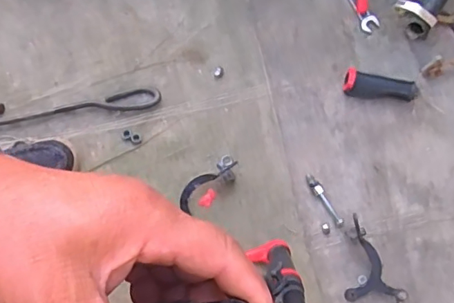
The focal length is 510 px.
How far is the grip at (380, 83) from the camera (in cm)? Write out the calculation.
Endpoints: (343, 80), (417, 96)
Physical span: about 11.0 cm
Span in pixels = sqrt((417 - 343)^2 + (96 - 80)^2) = 76 px
Depth = focal length * physical span / span in pixels = 510 * 11.0 / 76 = 73.8 cm
